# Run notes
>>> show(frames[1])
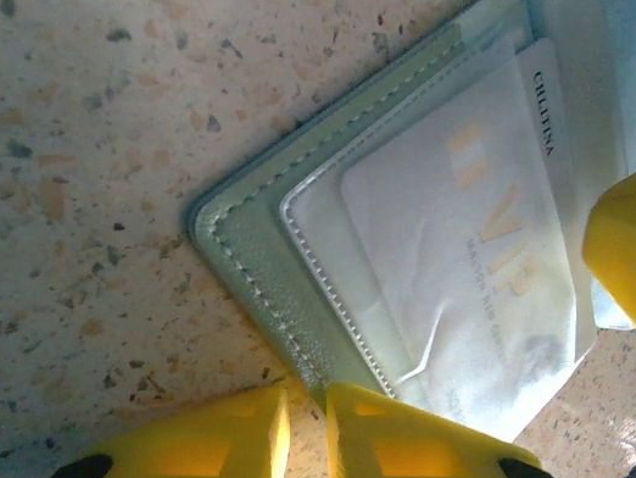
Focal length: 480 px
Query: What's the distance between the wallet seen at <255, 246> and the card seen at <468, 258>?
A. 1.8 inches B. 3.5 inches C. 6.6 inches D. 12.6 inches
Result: A
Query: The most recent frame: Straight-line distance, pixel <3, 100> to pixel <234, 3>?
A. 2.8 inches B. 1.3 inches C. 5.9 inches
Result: B
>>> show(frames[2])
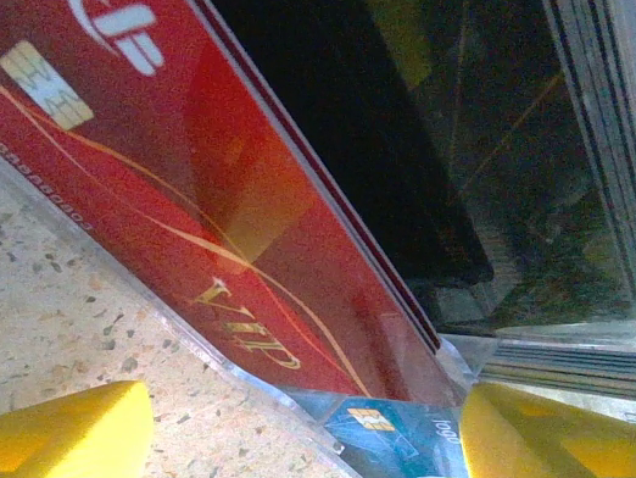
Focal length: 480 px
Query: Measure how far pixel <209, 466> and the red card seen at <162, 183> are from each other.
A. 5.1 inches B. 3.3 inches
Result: B
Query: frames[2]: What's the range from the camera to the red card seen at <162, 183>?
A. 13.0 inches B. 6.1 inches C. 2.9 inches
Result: C
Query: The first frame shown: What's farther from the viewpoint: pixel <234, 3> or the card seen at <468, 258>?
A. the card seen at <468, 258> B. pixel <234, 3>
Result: A
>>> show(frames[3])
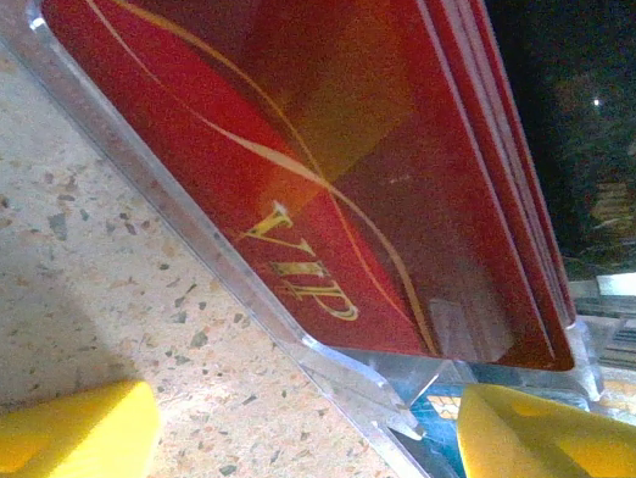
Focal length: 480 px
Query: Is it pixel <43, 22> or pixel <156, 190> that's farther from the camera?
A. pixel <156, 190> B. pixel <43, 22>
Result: A
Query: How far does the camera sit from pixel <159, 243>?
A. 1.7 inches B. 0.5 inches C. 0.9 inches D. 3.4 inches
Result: D
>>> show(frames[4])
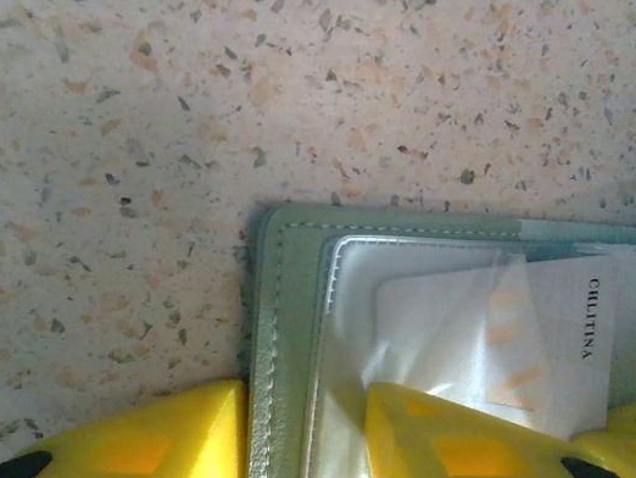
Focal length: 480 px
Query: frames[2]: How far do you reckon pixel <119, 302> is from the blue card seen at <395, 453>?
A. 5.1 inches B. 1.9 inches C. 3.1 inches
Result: C
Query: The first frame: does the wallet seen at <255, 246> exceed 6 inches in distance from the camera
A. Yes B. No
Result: B
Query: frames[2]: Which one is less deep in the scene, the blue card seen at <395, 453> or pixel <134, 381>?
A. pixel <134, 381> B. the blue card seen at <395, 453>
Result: A
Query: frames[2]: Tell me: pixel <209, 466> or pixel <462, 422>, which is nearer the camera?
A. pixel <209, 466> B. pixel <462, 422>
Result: B
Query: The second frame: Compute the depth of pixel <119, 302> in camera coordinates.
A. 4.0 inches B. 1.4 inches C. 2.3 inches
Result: A
